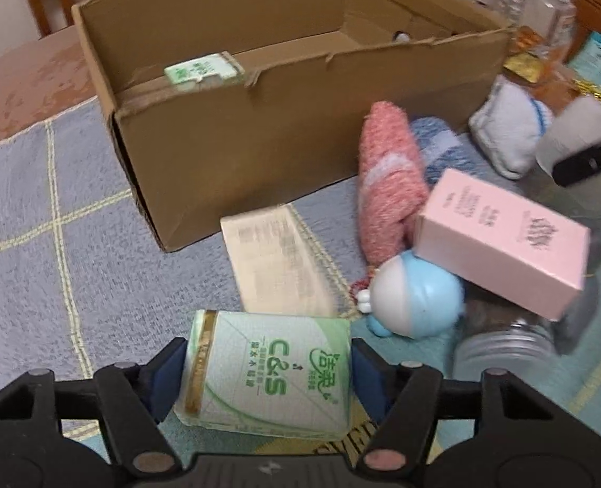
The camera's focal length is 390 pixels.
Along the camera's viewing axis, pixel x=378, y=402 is 4.2 inches out.
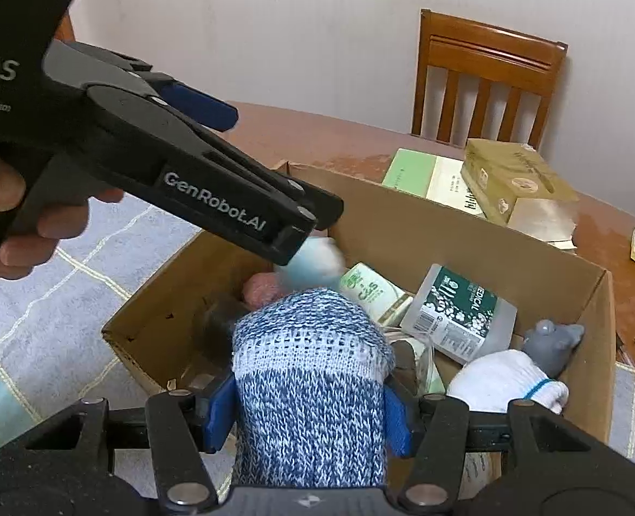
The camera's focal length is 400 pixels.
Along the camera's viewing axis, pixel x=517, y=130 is 37.2 inches out.
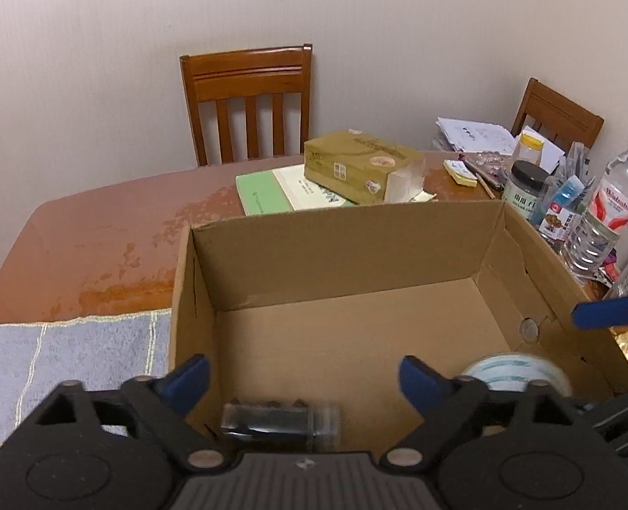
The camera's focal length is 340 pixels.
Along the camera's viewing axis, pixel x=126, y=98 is 33.0 inches out.
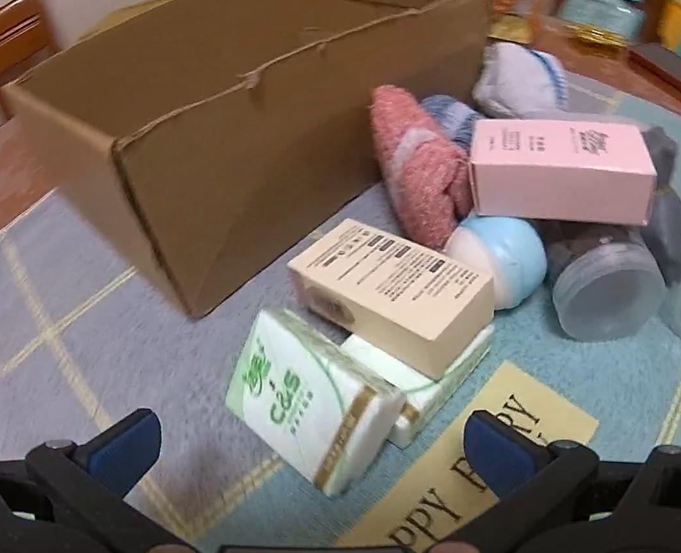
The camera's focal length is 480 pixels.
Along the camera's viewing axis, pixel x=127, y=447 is 4.3 inches out.
